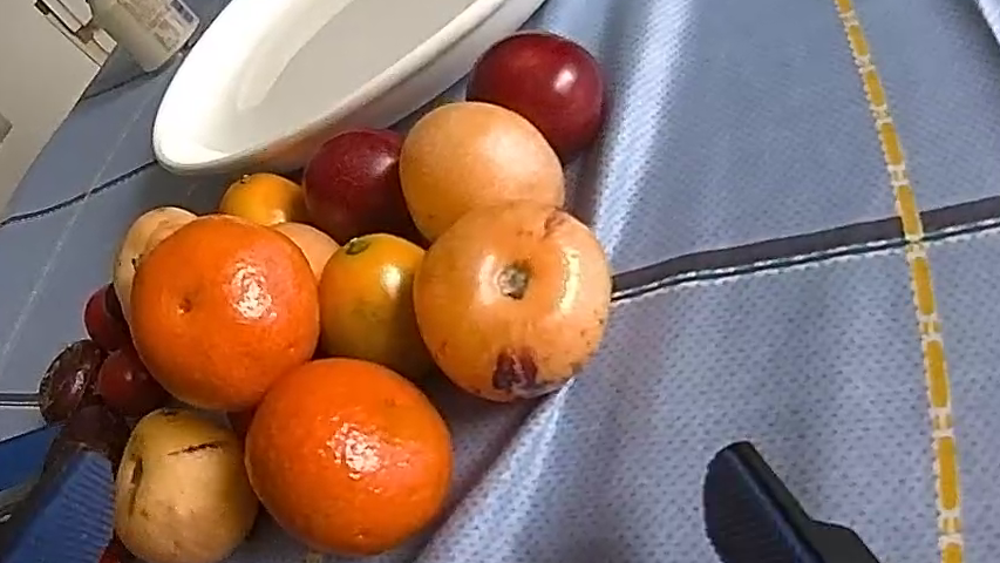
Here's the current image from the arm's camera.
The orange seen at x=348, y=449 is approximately 5 cm in width.
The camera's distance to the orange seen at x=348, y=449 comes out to 14 cm.
